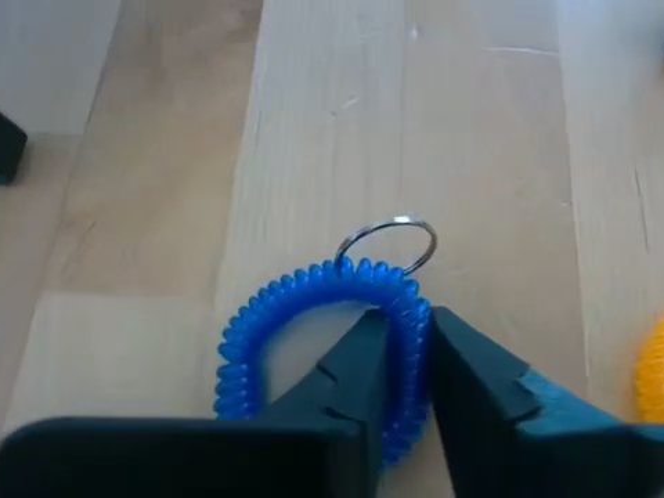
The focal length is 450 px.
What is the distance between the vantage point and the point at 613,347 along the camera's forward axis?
9.2 cm

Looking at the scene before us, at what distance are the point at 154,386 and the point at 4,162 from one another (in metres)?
0.07

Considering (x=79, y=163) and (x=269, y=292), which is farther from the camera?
(x=79, y=163)

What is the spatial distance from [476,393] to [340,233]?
1.96 inches

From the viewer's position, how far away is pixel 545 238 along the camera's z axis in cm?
10.0

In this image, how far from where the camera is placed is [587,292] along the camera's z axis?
9.6 centimetres

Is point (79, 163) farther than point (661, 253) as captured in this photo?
Yes

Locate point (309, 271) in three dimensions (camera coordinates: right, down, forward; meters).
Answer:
(-0.005, 0.005, 0.094)

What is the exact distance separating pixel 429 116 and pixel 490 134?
0.052 ft

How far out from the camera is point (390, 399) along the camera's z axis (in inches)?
3.42

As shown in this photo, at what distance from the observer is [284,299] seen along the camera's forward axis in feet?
0.30

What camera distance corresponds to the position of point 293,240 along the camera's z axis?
0.11 m

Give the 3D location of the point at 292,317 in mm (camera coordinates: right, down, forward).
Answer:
(-8, 14, 94)

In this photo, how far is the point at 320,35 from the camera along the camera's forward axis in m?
0.12

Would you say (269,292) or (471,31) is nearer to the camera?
(269,292)

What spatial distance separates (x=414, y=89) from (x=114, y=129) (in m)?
0.08

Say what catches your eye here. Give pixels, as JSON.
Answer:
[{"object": "metal key ring", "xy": [388, 249]}]

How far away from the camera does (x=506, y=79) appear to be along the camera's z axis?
0.11 meters
